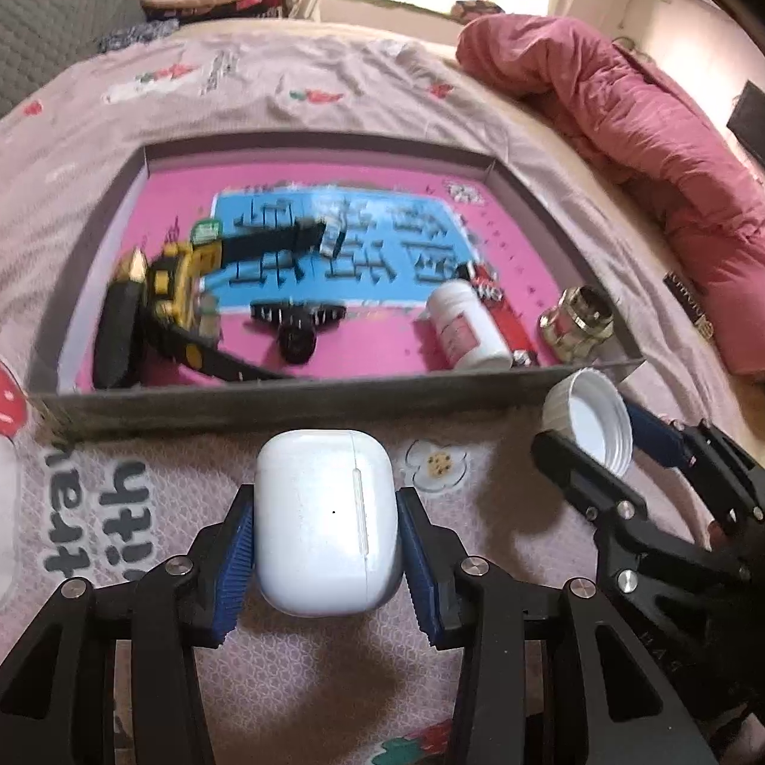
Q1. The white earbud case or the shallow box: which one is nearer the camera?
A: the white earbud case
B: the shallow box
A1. A

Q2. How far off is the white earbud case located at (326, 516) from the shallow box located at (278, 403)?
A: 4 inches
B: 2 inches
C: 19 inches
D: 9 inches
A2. B

